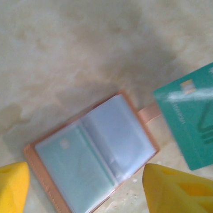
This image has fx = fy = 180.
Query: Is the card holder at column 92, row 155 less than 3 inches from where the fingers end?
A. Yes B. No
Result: B
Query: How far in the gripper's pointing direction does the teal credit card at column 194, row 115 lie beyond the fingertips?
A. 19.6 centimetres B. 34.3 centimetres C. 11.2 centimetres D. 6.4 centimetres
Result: D
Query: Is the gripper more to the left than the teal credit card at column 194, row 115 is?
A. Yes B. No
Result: A
